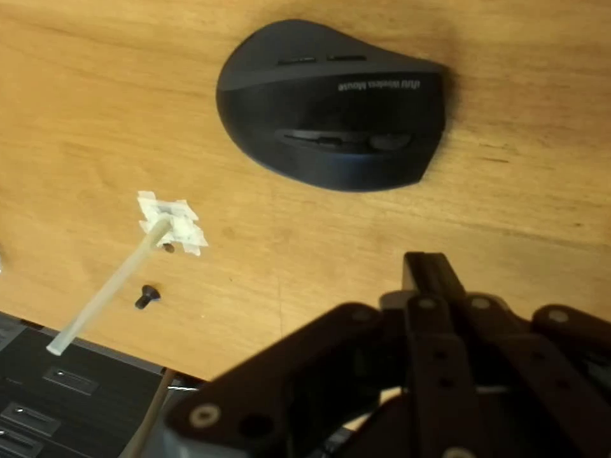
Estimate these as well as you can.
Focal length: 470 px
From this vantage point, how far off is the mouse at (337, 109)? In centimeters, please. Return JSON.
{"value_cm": 17.4}
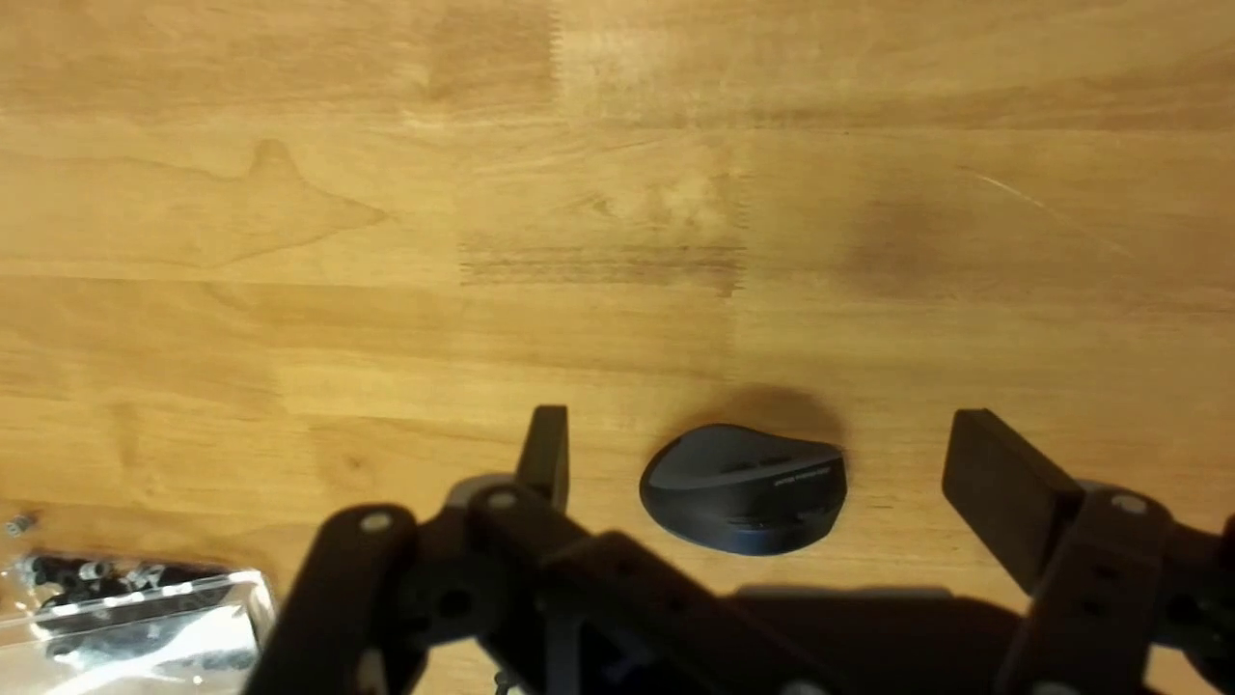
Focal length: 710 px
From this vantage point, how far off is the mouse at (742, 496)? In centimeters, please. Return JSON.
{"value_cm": 34.1}
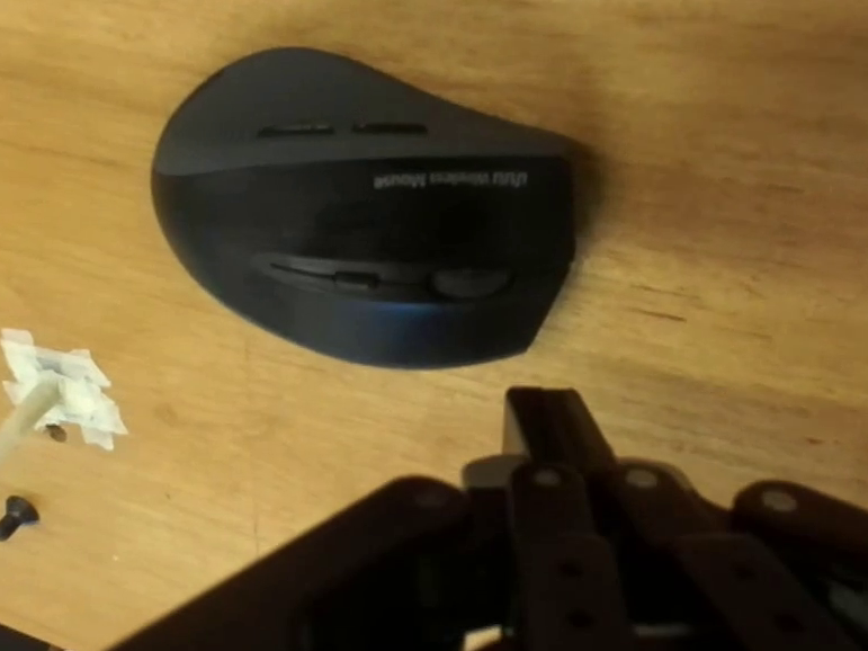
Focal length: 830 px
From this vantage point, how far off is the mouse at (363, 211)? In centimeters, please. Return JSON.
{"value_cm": 16.4}
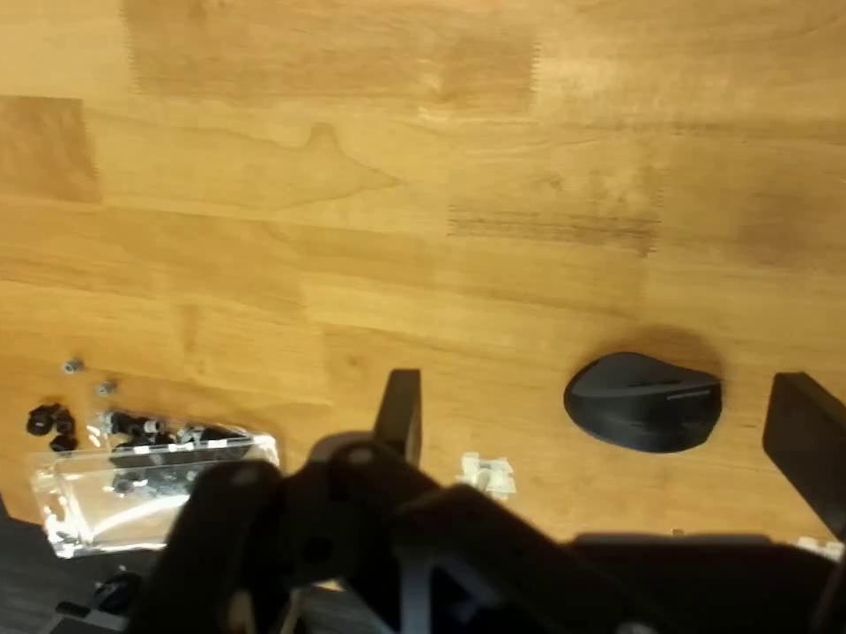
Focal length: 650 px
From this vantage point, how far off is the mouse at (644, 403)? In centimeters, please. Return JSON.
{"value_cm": 42.1}
